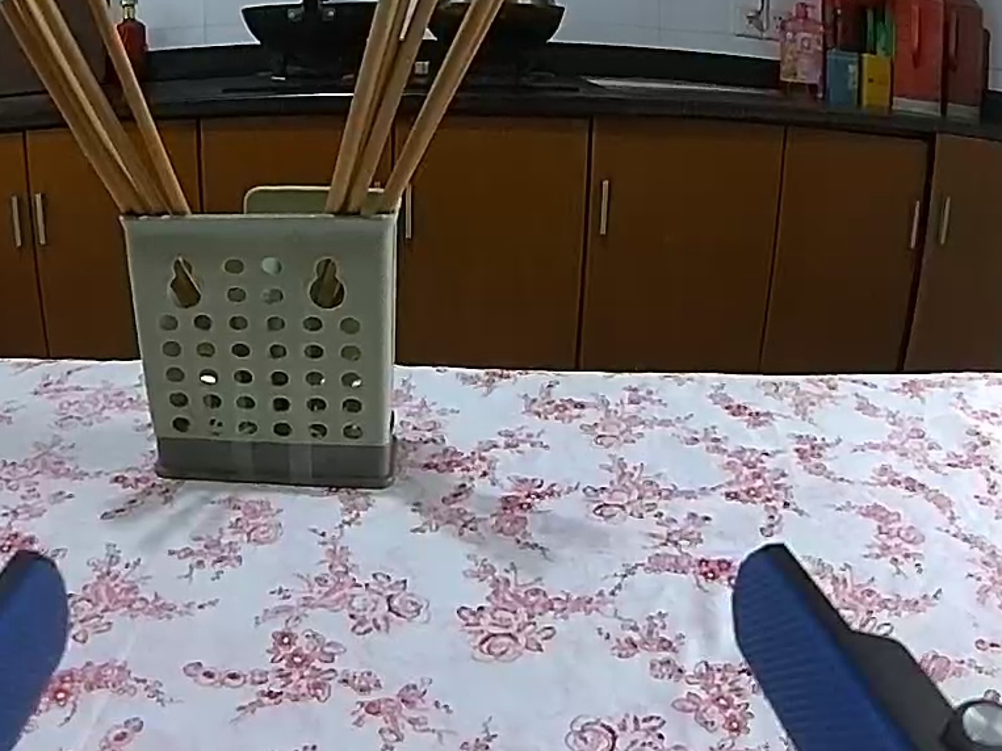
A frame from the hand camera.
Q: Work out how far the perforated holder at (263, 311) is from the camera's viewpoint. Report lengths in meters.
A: Roughly 0.386 meters.
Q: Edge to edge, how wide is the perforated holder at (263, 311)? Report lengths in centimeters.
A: It's about 13.0 centimeters across.
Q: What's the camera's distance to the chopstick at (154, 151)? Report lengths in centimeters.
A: Maybe 35.0 centimeters.
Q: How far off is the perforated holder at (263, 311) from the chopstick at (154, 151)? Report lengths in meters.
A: I get 0.093 meters.
